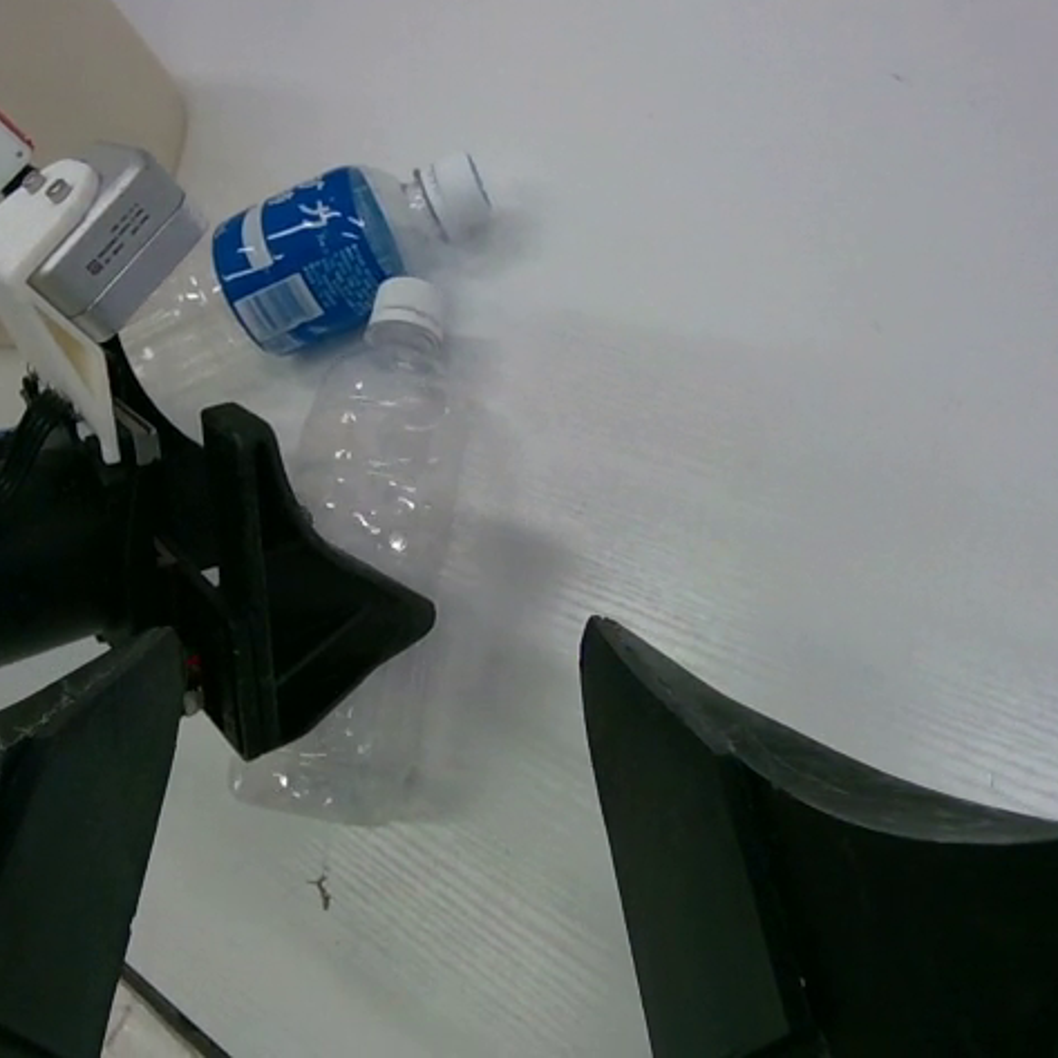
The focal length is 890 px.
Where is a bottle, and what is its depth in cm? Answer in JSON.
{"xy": [285, 276], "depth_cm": 36.9}
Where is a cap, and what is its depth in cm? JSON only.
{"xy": [455, 186], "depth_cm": 36.3}
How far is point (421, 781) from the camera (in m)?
0.34
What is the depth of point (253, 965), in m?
0.34
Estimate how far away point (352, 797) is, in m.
0.35
